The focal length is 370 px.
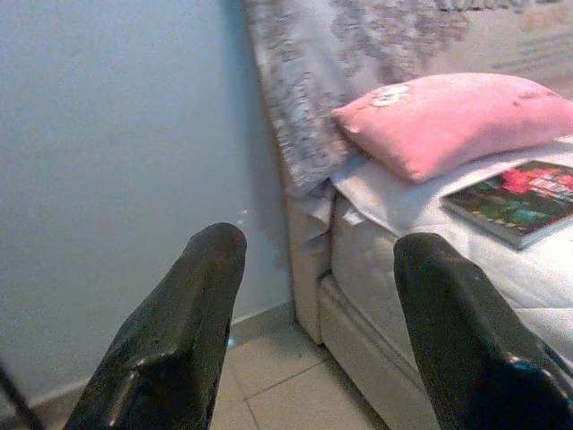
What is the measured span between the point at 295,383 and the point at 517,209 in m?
0.71

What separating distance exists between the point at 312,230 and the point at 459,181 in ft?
1.07

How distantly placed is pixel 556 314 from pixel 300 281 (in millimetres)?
636

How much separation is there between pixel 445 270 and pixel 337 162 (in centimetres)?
66.4

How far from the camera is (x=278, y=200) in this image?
930 millimetres

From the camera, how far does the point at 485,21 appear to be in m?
0.84

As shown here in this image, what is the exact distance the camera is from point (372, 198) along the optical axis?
0.68 metres

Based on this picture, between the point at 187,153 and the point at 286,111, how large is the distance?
24.9 centimetres

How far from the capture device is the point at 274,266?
1.00 meters

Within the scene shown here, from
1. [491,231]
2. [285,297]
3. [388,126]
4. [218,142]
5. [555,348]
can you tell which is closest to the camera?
[555,348]

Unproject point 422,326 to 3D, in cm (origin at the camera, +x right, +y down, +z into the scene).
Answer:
(3.0, 2.5, 8.4)

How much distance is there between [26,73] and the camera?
62.6cm

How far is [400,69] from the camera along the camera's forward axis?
0.78 meters

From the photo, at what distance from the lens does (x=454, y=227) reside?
54.6 centimetres

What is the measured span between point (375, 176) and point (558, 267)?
0.33 meters

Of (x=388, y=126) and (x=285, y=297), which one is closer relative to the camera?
(x=388, y=126)

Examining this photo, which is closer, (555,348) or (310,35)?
(555,348)

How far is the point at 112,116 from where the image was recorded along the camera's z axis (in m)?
0.71

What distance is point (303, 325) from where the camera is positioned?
1.08 meters

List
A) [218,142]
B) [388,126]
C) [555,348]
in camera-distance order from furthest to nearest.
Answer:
[218,142], [388,126], [555,348]

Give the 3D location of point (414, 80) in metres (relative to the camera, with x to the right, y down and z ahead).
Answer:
(0.248, -0.271, 0.724)

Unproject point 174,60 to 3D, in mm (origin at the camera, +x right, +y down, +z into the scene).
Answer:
(-229, -306, 711)

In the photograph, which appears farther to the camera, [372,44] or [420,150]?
[372,44]
